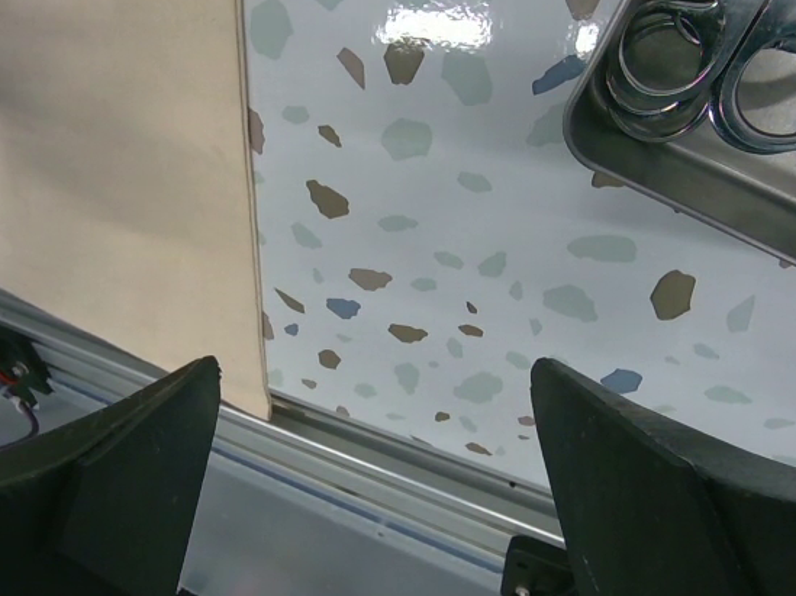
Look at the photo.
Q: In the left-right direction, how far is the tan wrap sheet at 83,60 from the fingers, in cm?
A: 12.2 left
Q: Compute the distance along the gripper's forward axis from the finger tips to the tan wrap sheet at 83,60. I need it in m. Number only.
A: 0.144
